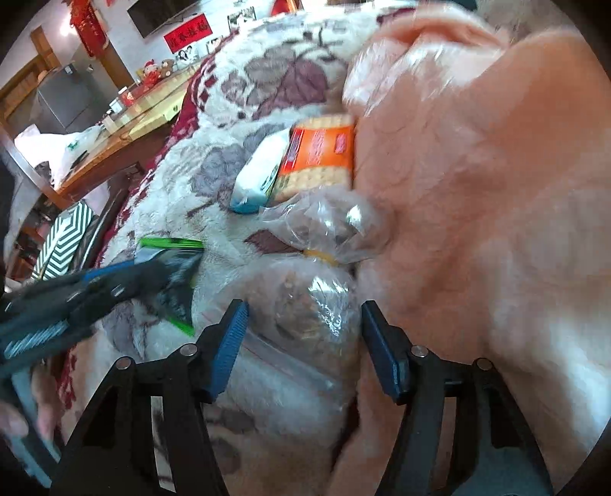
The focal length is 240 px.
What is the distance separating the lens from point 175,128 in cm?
35.4

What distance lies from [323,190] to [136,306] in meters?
0.17

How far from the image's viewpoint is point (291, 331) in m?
0.10

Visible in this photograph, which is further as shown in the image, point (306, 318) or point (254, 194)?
point (254, 194)

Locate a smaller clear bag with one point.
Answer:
(332, 225)

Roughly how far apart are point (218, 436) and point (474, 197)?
7.27 inches

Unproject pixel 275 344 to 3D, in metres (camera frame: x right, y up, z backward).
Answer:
(-0.014, -0.049, -0.113)

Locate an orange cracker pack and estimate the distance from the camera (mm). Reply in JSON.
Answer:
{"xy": [316, 156], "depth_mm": 173}

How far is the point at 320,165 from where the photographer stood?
0.17 metres

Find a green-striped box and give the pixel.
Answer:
(64,237)

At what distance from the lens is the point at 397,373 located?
0.07m

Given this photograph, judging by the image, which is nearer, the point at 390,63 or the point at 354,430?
the point at 354,430

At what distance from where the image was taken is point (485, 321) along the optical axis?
70mm

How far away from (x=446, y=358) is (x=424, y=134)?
0.357ft

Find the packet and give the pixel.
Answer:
[172, 244]

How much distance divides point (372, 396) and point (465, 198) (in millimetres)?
102

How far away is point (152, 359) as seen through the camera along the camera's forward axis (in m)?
0.12

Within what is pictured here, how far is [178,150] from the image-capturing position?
0.28 meters

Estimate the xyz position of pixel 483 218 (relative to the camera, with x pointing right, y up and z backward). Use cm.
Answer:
(7.5, 1.3, -7.5)

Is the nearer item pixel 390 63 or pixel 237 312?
pixel 237 312

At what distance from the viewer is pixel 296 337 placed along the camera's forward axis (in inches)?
4.07
